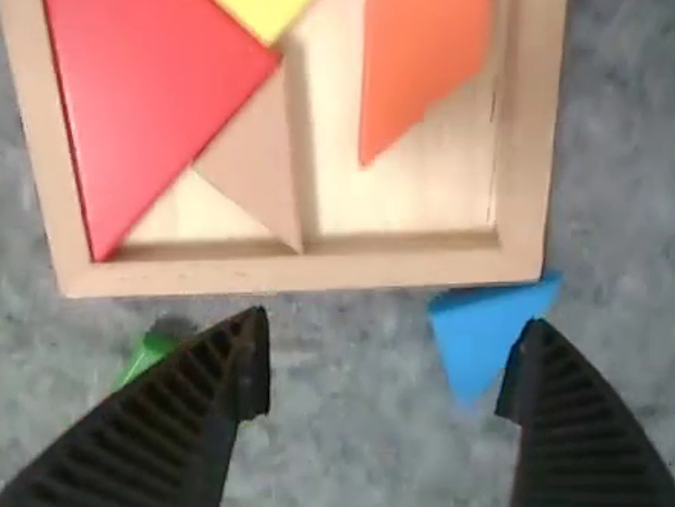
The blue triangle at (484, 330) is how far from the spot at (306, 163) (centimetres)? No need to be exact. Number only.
7
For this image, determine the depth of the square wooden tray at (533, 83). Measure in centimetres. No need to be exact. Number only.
16
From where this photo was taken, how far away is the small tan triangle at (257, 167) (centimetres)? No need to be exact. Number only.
17
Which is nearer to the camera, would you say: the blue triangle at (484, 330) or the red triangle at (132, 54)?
red triangle
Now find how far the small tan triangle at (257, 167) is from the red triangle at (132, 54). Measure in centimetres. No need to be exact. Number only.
4
